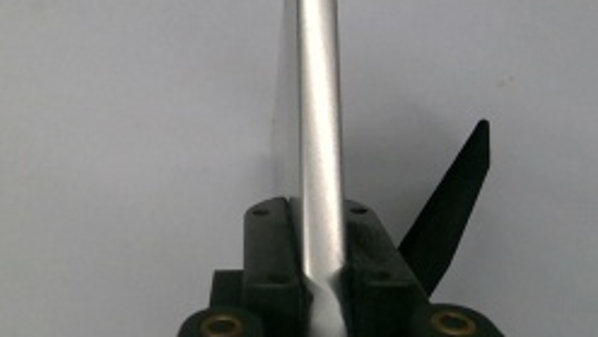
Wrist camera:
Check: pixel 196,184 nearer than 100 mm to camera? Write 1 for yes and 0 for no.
0
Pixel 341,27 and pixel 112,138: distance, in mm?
128
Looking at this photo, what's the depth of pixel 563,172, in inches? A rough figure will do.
10
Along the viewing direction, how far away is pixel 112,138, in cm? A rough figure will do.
26
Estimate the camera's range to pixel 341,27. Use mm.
269
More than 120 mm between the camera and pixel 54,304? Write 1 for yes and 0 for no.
1
